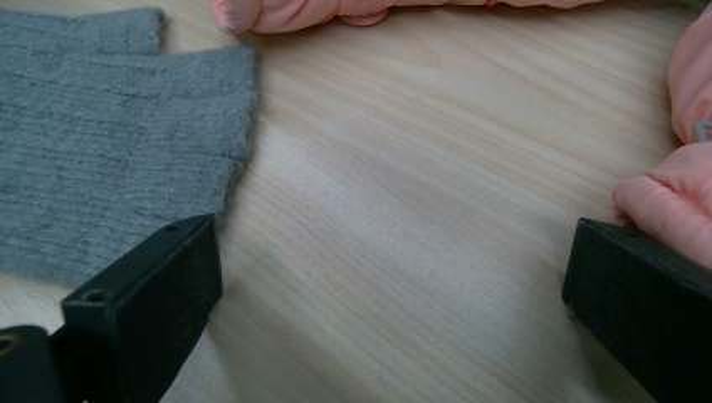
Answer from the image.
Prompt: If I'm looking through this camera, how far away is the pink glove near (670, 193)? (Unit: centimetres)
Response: approximately 7.6 centimetres

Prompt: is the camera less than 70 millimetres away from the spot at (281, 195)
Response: no

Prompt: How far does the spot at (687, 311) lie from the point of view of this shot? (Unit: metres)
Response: approximately 0.056 metres

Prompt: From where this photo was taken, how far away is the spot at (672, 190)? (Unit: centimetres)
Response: approximately 7.7 centimetres

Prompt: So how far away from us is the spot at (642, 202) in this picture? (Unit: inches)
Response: approximately 3.1 inches

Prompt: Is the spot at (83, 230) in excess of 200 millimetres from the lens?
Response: no

